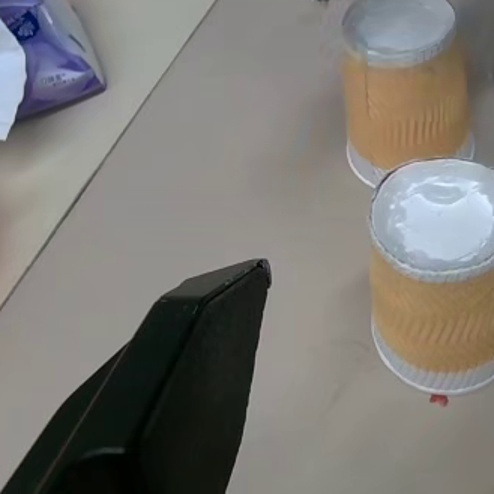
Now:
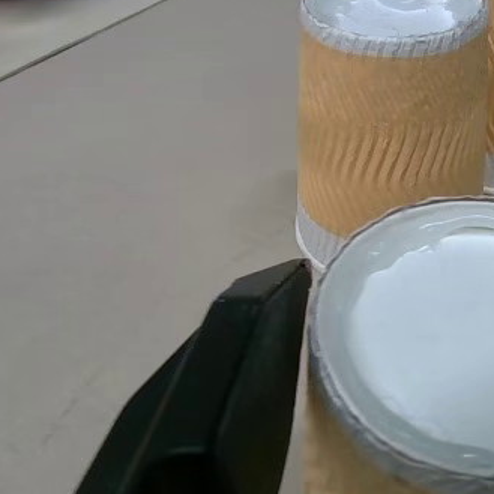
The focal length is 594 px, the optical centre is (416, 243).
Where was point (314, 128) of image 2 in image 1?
[401, 314]
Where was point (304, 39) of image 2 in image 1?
[383, 262]
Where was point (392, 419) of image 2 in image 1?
out of view
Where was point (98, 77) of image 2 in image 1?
[134, 217]
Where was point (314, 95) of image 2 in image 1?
[399, 297]
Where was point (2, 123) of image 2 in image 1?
[78, 296]
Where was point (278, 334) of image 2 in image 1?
on the gripper
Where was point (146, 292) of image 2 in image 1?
[287, 444]
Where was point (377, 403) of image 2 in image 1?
out of view
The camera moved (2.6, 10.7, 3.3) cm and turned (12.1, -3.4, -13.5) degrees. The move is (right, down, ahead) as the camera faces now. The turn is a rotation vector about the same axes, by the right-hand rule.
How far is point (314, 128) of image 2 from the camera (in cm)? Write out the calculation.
Same point in image 1: (401, 314)
Lens distortion: small
With the camera's turn undone = (401, 314) rotated by (-12.1, 3.4, 13.5) degrees = (404, 444)
Shift in y = 444 − 128 = 316 px
Pixels from centre = 444 − 243 = 201 px
Depth = (focal length × move down − pixels from centre × move ahead) / shift = (594 × 10.7 − 201 × 3.3) / 316 = (6355.8 − 663.3) / 316 = 5692.5 / 316 = 18.0 cm
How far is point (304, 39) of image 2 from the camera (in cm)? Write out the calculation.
Same point in image 1: (383, 262)
Lens distortion: small
With the camera's turn undone = (383, 262) rotated by (-12.1, 3.4, 13.5) degrees = (399, 385)
Shift in y = 385 − 39 = 346 px
Pixels from centre = 385 − 243 = 142 px
Depth = (focal length × move down − pixels from centre × move ahead) / shift = (594 × 10.7 − 142 × 3.3) / 346 = (6355.8 − 468.6) / 346 = 5887.2 / 346 = 17.0 cm
